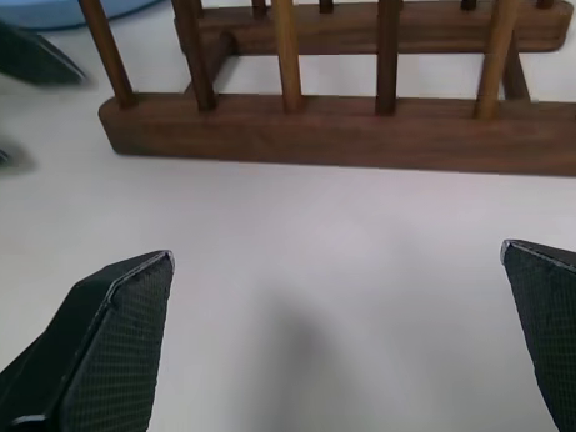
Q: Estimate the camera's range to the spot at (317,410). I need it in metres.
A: roughly 0.136 m
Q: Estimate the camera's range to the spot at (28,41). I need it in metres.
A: roughly 0.253 m
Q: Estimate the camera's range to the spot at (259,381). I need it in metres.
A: roughly 0.144 m
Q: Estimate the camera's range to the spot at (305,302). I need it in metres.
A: roughly 0.161 m
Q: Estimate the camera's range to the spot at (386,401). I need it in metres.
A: roughly 0.134 m
